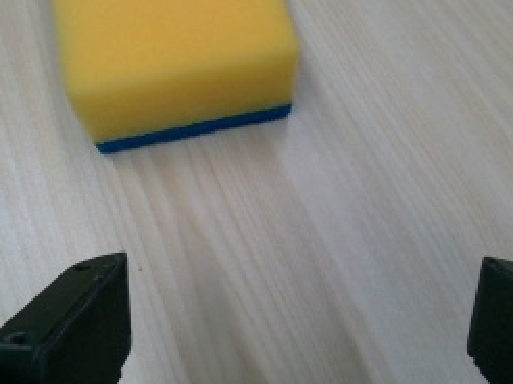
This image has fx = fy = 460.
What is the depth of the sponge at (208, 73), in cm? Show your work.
Real size ≈ 6.8 cm
Endpoints: (63, 73), (295, 73)
Size in the image = 295 − 63 = 232 px
Depth = focal length × real size / size in the image = 460 × 6.8 / 232 = 13.5 cm
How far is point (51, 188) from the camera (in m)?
0.154
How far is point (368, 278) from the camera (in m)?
0.148
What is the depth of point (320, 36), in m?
0.176
